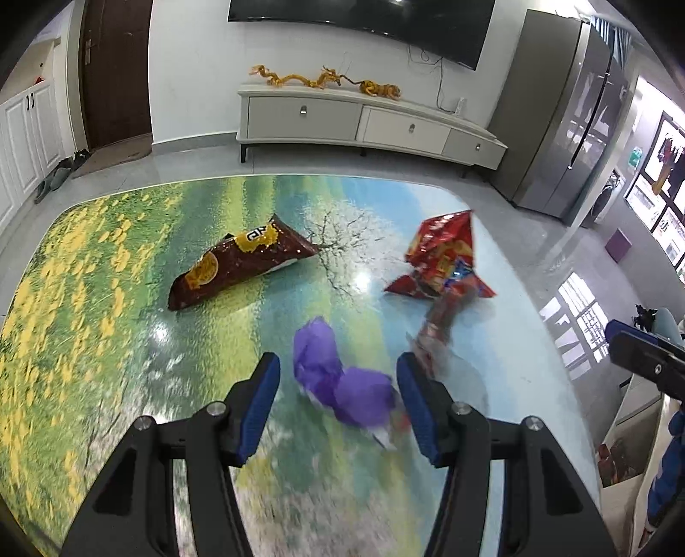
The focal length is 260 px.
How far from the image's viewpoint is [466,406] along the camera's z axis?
7.5 centimetres

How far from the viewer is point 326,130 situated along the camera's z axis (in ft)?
3.973

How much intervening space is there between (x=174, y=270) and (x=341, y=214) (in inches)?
6.44

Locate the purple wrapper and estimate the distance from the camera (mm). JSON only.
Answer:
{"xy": [343, 381], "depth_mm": 123}

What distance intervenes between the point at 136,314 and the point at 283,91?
1277mm

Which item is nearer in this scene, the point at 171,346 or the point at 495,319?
the point at 171,346

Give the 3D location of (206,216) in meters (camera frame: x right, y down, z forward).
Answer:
(-0.126, -0.069, 0.221)

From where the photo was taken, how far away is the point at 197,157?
123.7 cm

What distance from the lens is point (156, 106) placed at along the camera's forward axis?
1.000m

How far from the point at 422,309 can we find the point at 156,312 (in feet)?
0.649

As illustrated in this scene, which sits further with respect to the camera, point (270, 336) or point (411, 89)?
point (411, 89)

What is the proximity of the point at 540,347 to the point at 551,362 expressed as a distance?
0.020 meters

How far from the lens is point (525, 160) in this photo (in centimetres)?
135.8

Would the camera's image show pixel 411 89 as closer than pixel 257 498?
No

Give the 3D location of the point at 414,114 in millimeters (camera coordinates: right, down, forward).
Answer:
(430, -992, 1219)

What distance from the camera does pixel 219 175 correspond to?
1.125 meters

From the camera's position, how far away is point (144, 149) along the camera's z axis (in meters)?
1.270

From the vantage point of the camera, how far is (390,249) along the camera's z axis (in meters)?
0.232
